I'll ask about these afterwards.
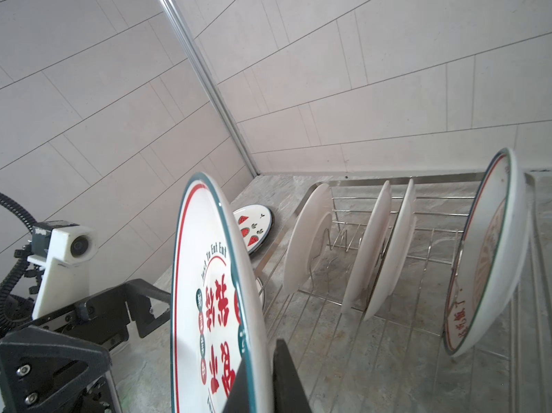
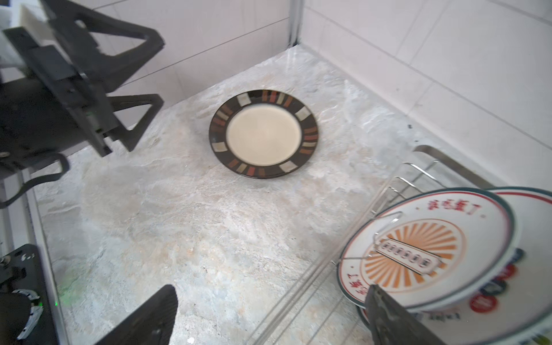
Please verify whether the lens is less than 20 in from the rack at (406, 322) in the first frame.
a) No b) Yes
b) Yes
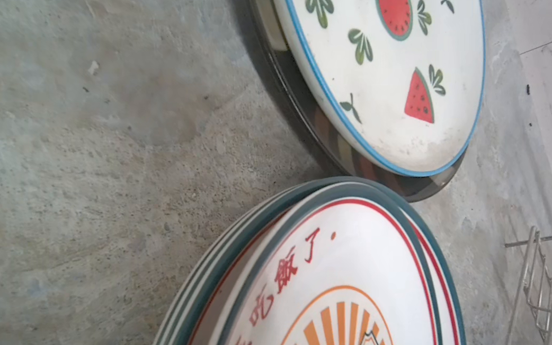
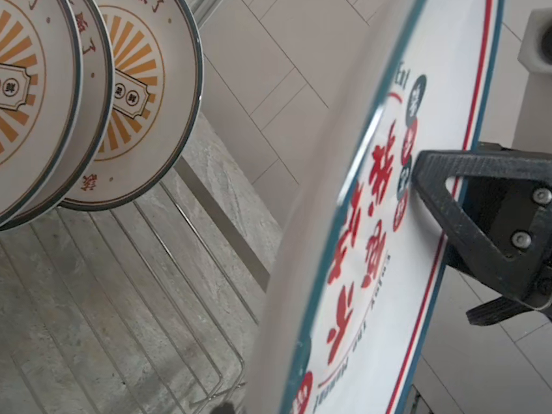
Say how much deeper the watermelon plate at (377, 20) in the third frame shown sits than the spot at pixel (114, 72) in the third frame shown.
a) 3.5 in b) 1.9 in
a) 3.5 in
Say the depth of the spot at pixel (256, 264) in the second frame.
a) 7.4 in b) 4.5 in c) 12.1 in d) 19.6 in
c) 12.1 in
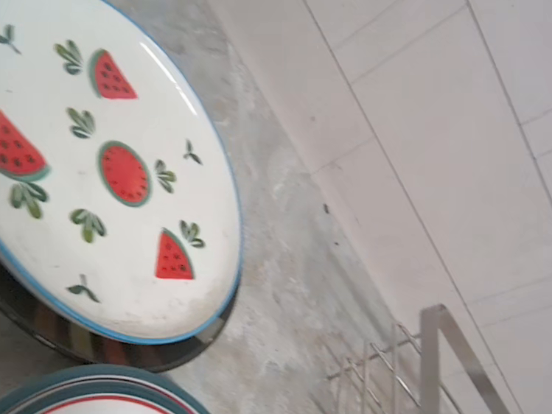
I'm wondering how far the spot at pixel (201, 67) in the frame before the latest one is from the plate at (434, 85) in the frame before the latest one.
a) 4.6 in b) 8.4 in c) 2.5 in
b) 8.4 in
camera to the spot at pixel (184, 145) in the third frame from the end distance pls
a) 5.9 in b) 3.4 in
a) 5.9 in
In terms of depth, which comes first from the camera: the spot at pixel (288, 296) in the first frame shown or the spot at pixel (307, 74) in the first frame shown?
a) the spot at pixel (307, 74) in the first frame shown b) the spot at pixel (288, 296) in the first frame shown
b) the spot at pixel (288, 296) in the first frame shown
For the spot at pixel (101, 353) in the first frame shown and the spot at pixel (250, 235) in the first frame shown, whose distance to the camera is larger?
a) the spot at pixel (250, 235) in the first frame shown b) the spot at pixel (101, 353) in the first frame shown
a) the spot at pixel (250, 235) in the first frame shown
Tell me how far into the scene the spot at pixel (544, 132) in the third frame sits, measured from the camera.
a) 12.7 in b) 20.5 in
b) 20.5 in
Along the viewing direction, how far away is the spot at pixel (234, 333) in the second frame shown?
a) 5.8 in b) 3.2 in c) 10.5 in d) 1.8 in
c) 10.5 in
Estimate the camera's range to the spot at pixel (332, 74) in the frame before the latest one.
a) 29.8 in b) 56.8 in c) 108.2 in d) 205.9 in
a) 29.8 in
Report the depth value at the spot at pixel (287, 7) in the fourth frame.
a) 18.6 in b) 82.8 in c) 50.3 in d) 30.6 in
d) 30.6 in
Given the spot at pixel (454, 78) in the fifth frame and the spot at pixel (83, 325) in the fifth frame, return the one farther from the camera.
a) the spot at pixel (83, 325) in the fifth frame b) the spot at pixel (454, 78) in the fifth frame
b) the spot at pixel (454, 78) in the fifth frame
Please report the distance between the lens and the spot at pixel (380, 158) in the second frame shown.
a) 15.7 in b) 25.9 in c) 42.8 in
a) 15.7 in
